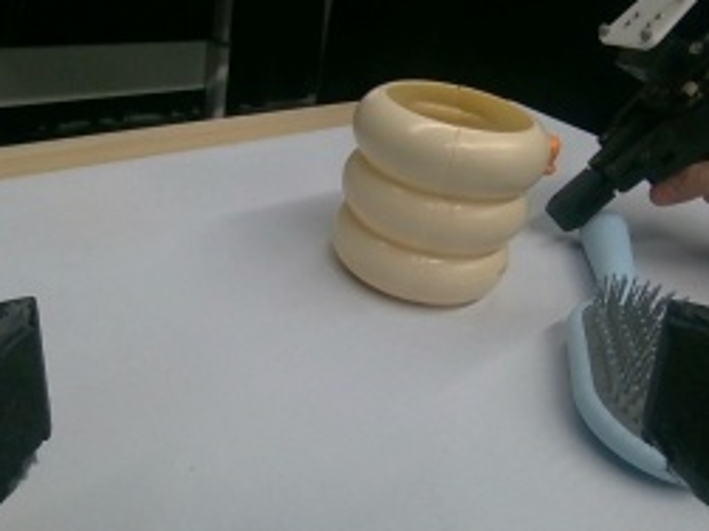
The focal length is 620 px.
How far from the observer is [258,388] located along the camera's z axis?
0.865ft

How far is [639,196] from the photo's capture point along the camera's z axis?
55.2 cm

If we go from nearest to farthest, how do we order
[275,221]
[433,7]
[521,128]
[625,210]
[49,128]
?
[521,128] → [275,221] → [625,210] → [433,7] → [49,128]

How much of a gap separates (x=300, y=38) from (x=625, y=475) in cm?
231.0

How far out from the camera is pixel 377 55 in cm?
160.4

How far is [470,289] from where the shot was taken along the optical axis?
0.34m

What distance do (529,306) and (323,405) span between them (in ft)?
0.52

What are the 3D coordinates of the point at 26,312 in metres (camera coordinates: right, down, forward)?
(-0.043, 0.006, 0.076)

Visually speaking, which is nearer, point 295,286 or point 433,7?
point 295,286

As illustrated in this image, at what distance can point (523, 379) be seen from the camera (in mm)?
309

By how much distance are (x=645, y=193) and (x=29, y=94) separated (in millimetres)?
1509

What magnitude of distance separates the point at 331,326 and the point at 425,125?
0.353 feet

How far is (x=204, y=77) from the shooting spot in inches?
73.07

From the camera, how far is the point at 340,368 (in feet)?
0.94

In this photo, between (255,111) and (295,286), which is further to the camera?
(255,111)

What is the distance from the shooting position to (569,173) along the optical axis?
1.858 ft

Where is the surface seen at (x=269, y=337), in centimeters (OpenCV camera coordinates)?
(-4.1, 3.5, 29.4)

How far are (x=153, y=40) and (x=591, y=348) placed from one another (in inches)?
66.68

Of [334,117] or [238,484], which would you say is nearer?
[238,484]

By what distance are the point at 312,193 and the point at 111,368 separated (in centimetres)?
21.8

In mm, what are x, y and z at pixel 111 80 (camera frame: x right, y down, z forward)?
(-678, -517, 1658)

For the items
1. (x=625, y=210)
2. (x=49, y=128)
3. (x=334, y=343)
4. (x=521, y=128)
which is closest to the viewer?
(x=334, y=343)

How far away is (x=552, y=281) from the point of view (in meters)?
0.40
